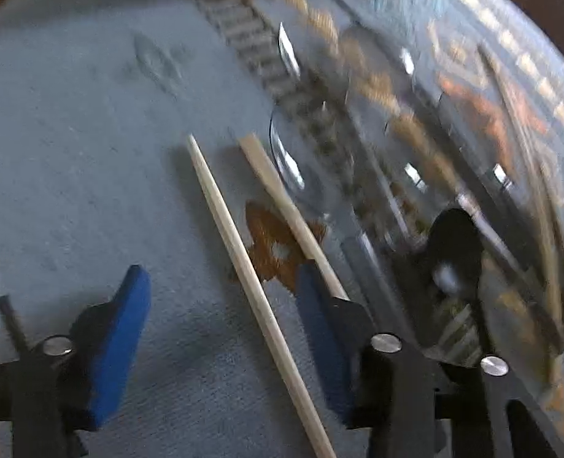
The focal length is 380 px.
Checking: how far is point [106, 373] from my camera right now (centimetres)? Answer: ~7.4 cm.
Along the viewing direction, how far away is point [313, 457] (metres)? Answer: ~0.126 m.
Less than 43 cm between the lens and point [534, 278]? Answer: Yes.
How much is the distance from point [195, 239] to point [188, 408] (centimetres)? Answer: ~6.4 cm.
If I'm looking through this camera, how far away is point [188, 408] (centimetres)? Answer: ~12.0 cm.
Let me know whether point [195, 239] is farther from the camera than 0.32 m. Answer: No.
